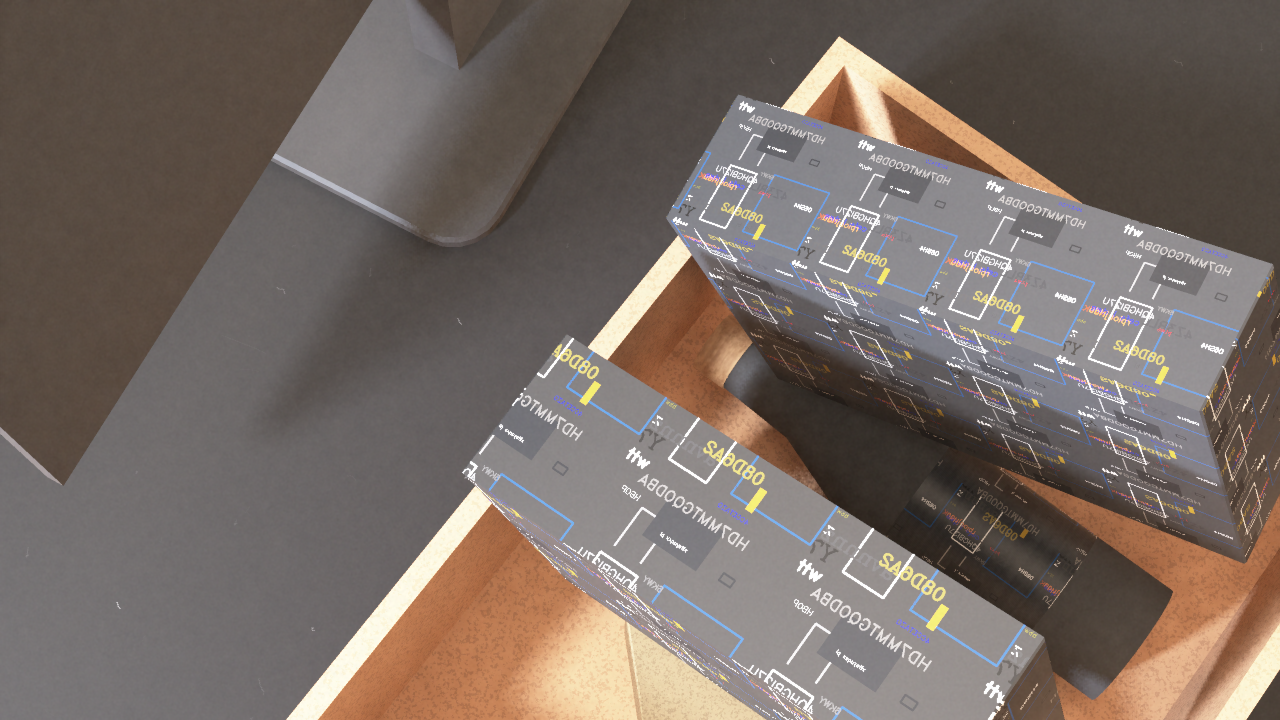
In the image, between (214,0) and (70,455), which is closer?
(214,0)

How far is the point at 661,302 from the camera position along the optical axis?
87.0 cm

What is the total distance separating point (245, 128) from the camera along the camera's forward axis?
0.851m

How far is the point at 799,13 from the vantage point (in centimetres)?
102.7

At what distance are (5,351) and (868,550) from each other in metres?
0.316

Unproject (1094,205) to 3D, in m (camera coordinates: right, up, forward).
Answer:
(0.222, 0.075, 0.999)

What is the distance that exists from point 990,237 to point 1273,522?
0.294 m

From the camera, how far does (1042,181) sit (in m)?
0.873

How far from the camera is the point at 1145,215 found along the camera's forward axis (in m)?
0.998

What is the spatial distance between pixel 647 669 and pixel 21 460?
31.5 cm

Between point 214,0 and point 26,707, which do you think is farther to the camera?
point 26,707

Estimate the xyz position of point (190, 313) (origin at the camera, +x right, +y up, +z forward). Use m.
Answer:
(-0.214, 0.022, 0.975)

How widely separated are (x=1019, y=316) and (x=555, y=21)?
1.217 ft

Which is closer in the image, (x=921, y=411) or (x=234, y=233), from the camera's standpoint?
(x=921, y=411)

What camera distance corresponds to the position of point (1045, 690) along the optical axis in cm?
73.1

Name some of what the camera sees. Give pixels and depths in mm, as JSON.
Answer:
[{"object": "bottle", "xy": [958, 518], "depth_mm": 889}]

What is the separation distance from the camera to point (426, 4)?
3.115 feet

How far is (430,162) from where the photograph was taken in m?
0.989
